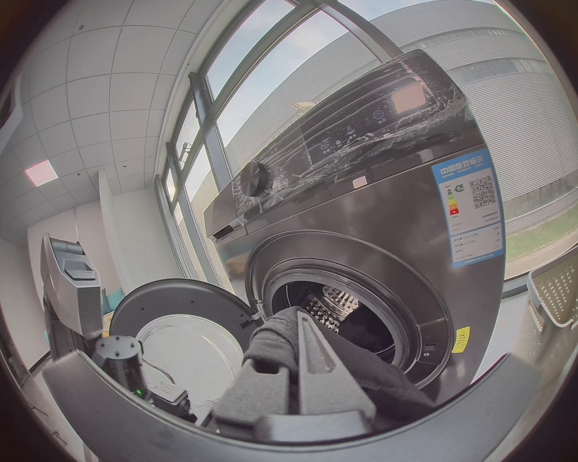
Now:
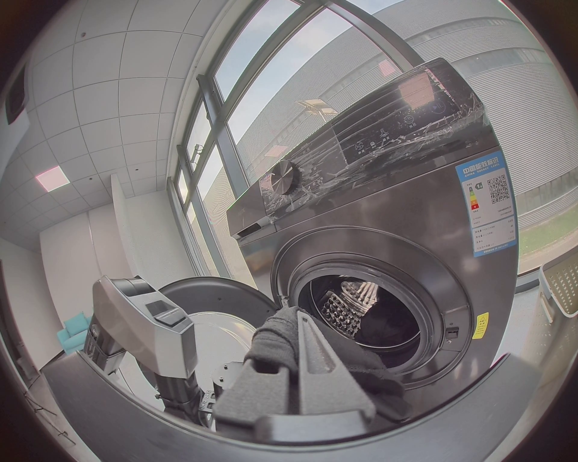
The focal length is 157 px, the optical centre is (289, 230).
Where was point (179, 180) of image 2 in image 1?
[167, 178]
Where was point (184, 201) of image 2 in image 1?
[172, 200]
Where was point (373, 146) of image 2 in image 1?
[339, 145]
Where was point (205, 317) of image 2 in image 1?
[178, 320]
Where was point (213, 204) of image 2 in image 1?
[201, 205]
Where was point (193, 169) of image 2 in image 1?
[181, 167]
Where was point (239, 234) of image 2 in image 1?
[214, 235]
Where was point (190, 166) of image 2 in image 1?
[178, 164]
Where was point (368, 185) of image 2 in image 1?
[333, 187]
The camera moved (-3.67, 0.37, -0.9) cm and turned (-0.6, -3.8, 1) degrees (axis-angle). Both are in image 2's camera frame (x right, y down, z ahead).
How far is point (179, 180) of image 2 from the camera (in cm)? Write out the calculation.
Match in image 1: (167, 178)
Lens distortion: too large to triangulate
Depth by eye ≈ 292.5 cm
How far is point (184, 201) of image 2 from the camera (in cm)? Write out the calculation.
Match in image 1: (172, 200)
Lens distortion: too large to triangulate
Depth by eye ≈ 304.0 cm
